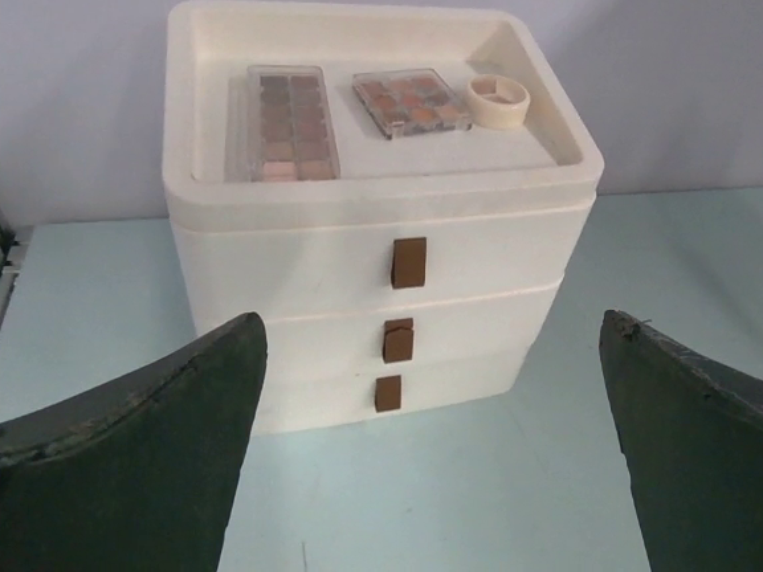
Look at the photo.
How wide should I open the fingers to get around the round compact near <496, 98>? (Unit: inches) approx. 1.8 inches
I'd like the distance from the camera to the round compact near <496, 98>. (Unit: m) approx. 0.413 metres
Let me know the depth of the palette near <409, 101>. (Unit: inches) approx. 15.9 inches
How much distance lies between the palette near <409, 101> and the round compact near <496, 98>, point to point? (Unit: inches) approx. 2.5 inches
